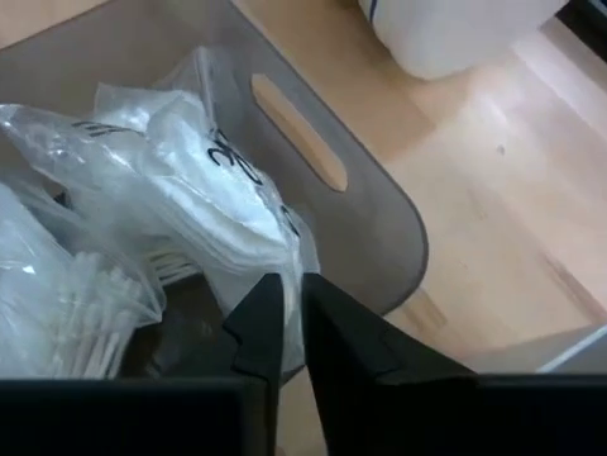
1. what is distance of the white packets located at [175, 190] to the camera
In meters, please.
0.115 m.
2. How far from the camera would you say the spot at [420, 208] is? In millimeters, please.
It's roughly 239 mm from the lens.
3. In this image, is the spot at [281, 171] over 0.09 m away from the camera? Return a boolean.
True
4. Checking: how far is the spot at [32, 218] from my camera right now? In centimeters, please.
Approximately 13.7 cm.
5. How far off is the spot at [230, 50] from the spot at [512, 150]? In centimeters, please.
About 18.1 cm.
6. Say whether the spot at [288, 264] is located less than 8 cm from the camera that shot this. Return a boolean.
False
